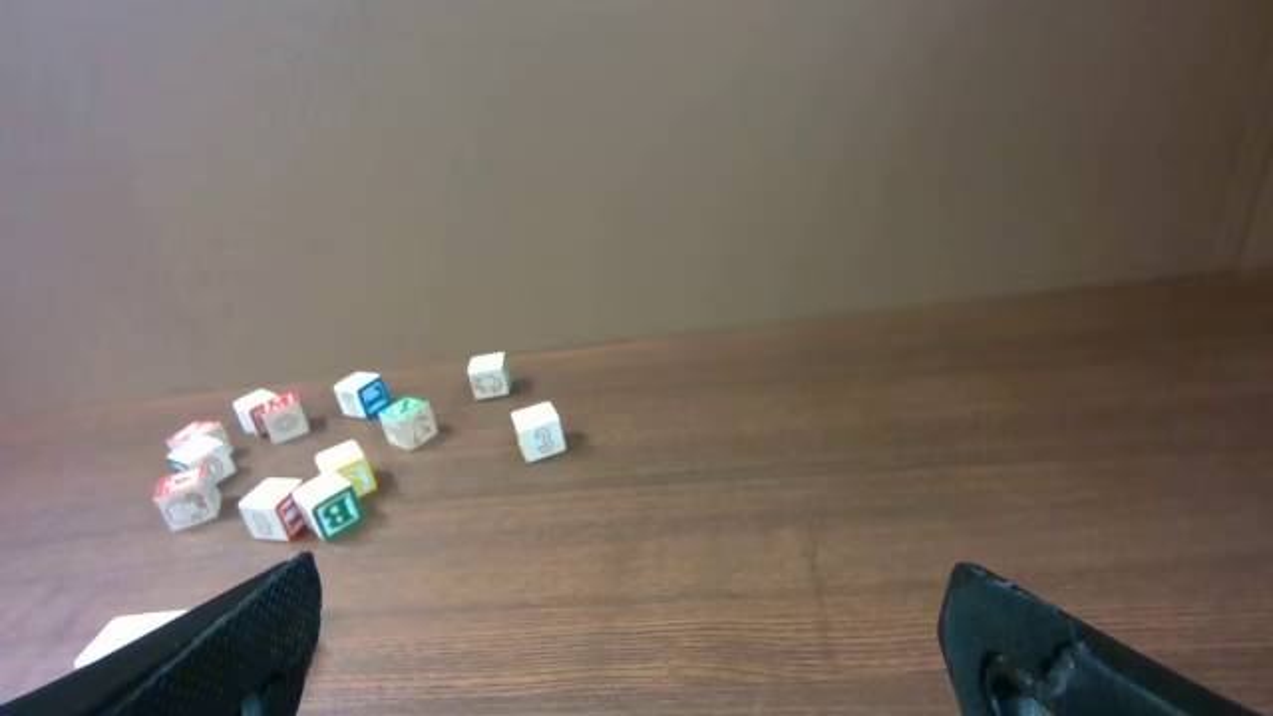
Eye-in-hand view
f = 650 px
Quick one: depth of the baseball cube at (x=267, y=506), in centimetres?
approx. 41.2 centimetres

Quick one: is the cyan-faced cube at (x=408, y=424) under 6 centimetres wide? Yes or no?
yes

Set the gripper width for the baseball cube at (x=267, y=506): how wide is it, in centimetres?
approx. 3.9 centimetres

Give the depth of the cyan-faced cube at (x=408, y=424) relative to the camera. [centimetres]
approx. 50.9 centimetres

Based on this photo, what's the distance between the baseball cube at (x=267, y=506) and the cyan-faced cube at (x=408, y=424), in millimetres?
approx. 121 millimetres

